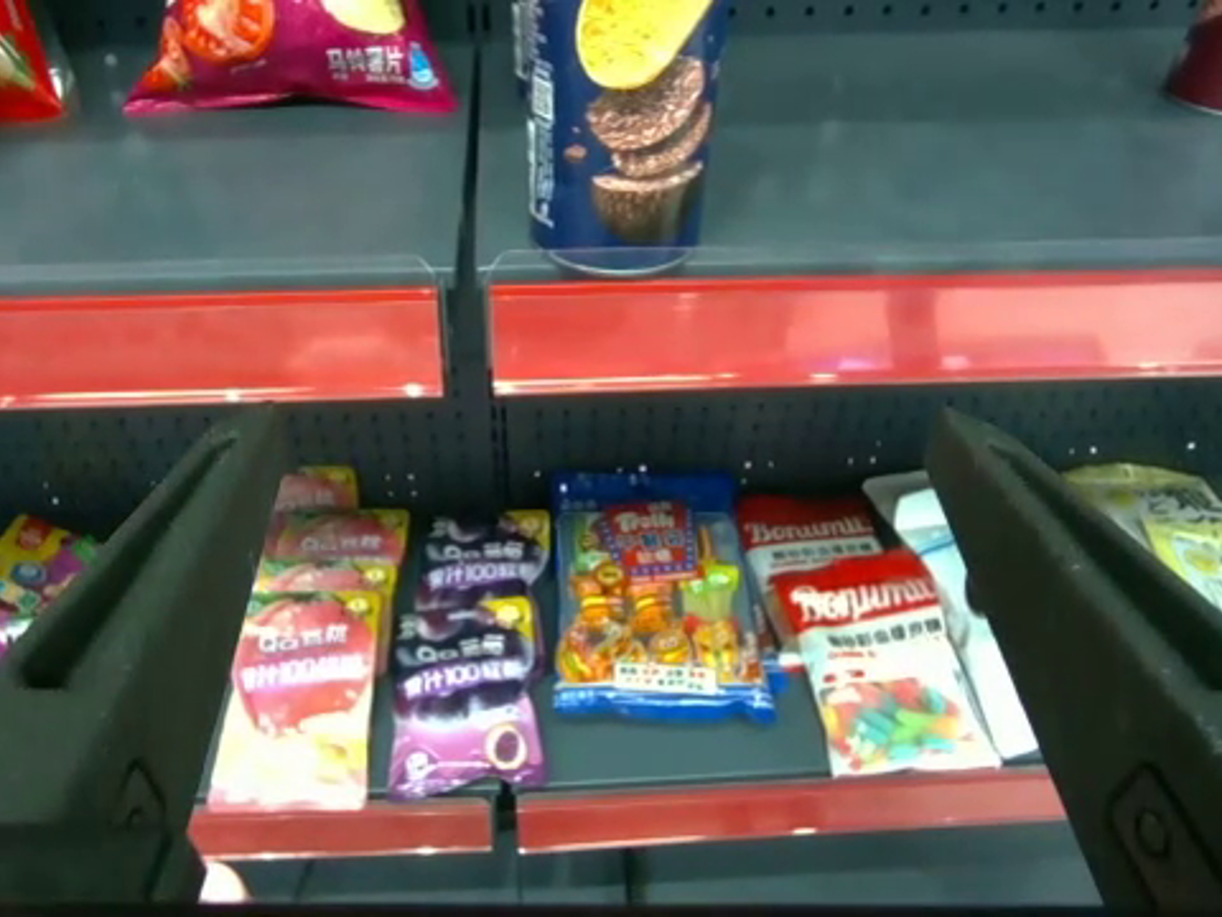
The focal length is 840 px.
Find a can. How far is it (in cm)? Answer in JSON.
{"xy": [627, 52], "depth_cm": 25.1}
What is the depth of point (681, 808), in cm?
59.9
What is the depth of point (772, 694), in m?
0.64
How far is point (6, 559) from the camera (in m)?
0.77
